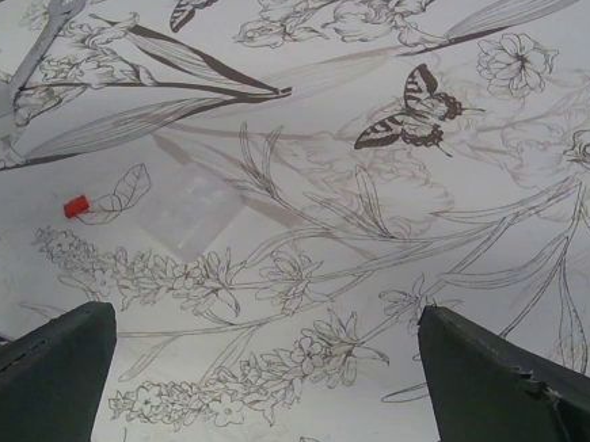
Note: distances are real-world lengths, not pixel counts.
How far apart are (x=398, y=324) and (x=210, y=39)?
0.308 m

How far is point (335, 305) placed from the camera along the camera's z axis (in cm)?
32.4

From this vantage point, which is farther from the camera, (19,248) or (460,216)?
(19,248)

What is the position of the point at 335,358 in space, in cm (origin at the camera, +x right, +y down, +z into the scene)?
(2.3, 8.0, 30.6)

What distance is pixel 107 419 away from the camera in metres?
0.311

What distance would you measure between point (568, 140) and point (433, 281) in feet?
0.443

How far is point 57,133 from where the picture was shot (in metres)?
0.452

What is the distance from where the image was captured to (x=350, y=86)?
1.366 feet

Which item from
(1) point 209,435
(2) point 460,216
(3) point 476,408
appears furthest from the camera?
(2) point 460,216

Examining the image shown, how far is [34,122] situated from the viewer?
465 millimetres

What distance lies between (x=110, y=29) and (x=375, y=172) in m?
0.314

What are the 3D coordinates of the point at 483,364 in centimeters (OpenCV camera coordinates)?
(3.7, 2.8, 10.5)

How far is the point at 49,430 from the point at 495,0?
0.448 meters

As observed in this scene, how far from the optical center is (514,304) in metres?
0.305

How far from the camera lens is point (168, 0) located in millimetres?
522

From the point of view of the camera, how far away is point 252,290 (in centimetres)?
33.9

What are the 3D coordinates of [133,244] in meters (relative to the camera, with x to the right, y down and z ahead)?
(-0.115, 0.017, 0.375)

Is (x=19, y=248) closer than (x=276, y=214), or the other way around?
(x=276, y=214)

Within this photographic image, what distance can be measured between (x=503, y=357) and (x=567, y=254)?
243mm

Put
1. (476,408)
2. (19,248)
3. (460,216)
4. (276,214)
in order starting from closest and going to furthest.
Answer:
(476,408)
(460,216)
(276,214)
(19,248)

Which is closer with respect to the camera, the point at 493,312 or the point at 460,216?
the point at 493,312

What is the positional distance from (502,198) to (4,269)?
0.354 meters

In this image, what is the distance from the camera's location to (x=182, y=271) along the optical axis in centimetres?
35.6
